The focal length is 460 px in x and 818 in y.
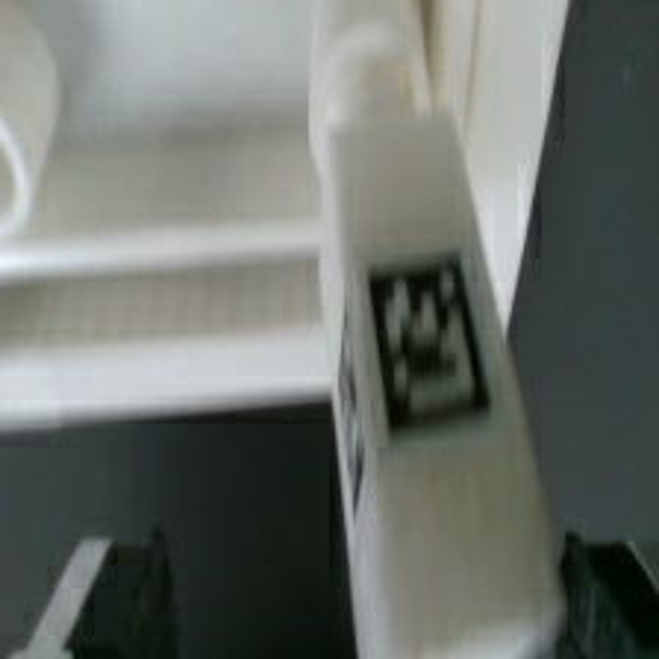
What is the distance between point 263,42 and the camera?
147 millimetres

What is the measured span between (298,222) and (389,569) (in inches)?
3.31

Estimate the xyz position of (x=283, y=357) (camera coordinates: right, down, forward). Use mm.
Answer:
(-19, 7, 174)

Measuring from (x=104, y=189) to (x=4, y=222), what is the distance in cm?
2.9

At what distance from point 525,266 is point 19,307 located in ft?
0.669

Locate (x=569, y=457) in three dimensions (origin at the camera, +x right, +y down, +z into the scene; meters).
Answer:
(0.134, 0.043, 0.266)

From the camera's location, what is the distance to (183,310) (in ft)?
0.571

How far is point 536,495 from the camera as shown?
90 mm

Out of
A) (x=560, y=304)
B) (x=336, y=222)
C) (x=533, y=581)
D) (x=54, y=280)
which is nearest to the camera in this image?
(x=533, y=581)

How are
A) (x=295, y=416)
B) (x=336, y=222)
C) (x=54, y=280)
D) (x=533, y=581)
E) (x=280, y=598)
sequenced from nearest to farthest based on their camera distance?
(x=533, y=581)
(x=336, y=222)
(x=54, y=280)
(x=295, y=416)
(x=280, y=598)

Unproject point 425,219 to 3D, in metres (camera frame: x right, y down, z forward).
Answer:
(0.021, -0.014, 0.108)

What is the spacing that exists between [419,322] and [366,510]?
0.083ft

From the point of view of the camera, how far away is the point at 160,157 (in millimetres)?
166

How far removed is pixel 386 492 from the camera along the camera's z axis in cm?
9.0

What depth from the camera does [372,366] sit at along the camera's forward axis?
0.318 feet

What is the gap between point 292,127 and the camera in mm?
161

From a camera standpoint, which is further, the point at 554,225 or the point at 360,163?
the point at 554,225

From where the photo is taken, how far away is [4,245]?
15.2 cm

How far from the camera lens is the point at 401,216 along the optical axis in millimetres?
108

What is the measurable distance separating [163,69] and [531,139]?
11.4cm

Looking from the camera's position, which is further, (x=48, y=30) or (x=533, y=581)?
(x=48, y=30)

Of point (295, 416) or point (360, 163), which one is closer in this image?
point (360, 163)

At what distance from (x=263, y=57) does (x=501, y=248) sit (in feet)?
0.277
